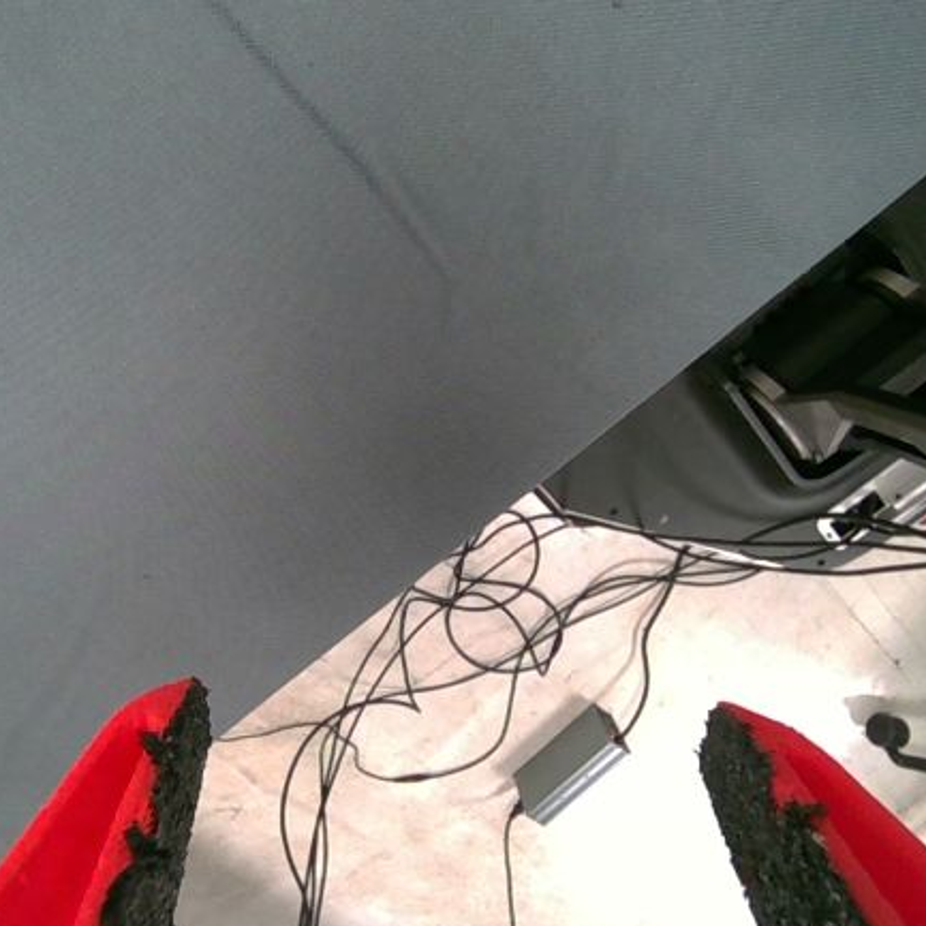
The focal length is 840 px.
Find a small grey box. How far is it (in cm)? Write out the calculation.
Pixel: (576, 758)
Edge pixels: (522, 805), (615, 723)
Span in pixels = √((615 − 522)² + (805 − 723)²) = 124 px
Actual span ≈ 22.2 cm
Depth = focal length × actual span ÷ span in pixels = 840 × 22.2 ÷ 124 = 150.4 cm
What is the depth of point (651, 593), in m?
1.36
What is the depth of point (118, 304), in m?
0.22
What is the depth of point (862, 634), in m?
1.46
